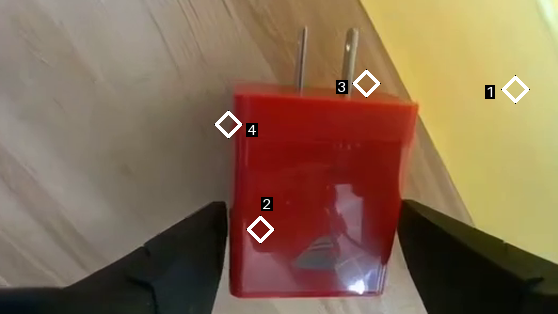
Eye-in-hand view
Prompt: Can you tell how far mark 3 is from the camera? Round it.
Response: 11 cm

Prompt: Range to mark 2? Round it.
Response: 9 cm

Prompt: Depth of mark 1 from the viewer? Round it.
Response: 11 cm

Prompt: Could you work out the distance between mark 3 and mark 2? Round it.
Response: 6 cm

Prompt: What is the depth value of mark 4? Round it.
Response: 11 cm

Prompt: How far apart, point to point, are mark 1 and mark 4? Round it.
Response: 10 cm

